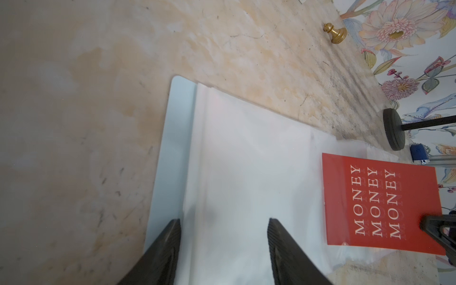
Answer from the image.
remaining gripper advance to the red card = 8 cm
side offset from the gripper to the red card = right: 18 cm
